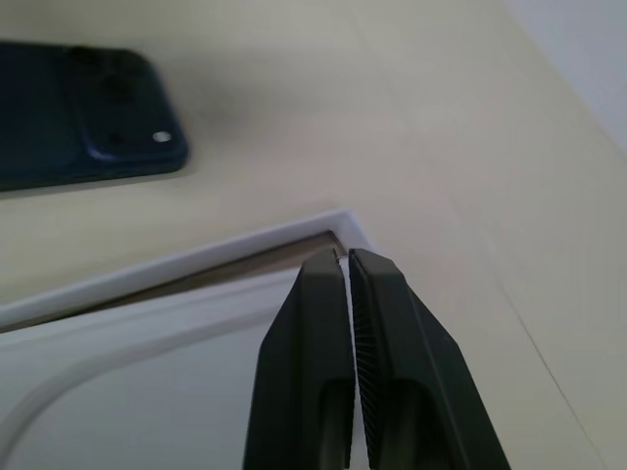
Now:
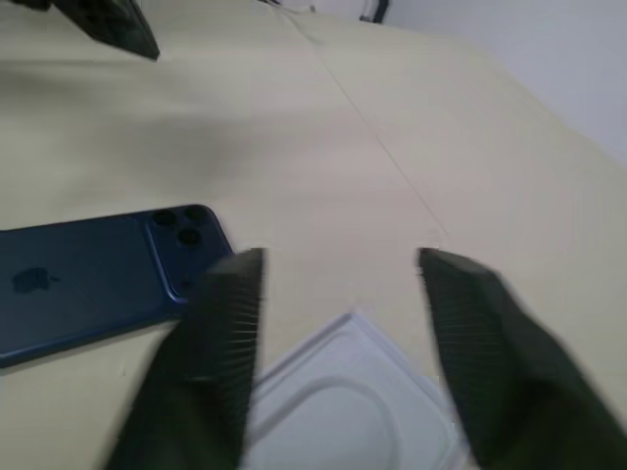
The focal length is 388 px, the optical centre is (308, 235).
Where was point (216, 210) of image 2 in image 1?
[153, 64]
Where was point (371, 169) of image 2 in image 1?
[338, 54]
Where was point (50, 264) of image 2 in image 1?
out of view
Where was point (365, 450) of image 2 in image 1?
hidden
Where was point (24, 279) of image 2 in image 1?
out of view
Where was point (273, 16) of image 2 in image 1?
out of view
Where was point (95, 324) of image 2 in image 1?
out of view
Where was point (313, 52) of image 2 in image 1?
out of view
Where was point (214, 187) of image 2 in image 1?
[152, 39]
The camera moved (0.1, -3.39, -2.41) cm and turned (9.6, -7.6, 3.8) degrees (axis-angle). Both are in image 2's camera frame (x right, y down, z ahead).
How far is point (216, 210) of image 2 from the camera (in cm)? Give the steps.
In image 1: (153, 64)
Lens distortion: small
Corrected for the turn = (153, 64) rotated by (-9.6, 7.6, -3.8) degrees = (209, 150)
Disparity in y = 150 − 210 = -60 px
Pixels from centre = 150 − 235 = -85 px
Depth = (focal length × move down − pixels from centre × move ahead) / disparity = (388 × (-3.39) − (-85) × (-2.41)) / (-60) = (-1315.32 − 204.85) / (-60) = -1520.17 / (-60) = 25.3 cm
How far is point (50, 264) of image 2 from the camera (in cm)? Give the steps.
In image 1: out of view, so can't triangulate
Depth ≈ 19.2 cm
